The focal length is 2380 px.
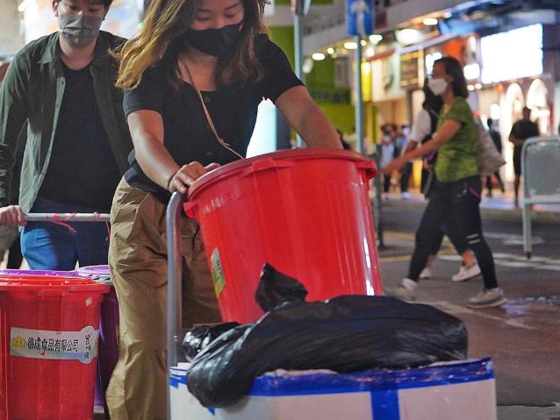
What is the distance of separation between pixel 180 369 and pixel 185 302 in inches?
67.6

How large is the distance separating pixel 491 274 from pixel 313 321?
1368cm

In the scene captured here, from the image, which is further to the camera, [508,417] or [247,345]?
[508,417]

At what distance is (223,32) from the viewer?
23.8 ft

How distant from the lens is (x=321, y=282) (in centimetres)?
614

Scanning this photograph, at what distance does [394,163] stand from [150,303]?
12.5 metres

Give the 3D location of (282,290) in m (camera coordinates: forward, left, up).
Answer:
(5.93, -0.01, -0.20)

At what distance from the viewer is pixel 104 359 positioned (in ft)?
29.3

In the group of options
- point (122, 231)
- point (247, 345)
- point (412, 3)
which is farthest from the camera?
point (412, 3)

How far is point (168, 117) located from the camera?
740 cm

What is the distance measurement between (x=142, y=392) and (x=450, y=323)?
215 centimetres

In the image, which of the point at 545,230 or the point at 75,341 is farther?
the point at 545,230

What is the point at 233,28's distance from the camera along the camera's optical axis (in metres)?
7.28

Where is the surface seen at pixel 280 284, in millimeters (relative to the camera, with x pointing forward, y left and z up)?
(5937, -1, -186)

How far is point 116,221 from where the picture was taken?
25.2 feet

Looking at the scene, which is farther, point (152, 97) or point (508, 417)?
point (508, 417)

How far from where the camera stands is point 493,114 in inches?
2860

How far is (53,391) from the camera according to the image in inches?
338

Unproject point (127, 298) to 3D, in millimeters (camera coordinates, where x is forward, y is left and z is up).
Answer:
(7570, 485, -282)

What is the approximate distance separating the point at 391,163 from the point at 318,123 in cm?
1231

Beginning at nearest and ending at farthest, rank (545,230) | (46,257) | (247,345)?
(247,345)
(46,257)
(545,230)

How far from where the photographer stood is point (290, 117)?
295 inches

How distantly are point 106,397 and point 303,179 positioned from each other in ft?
6.08
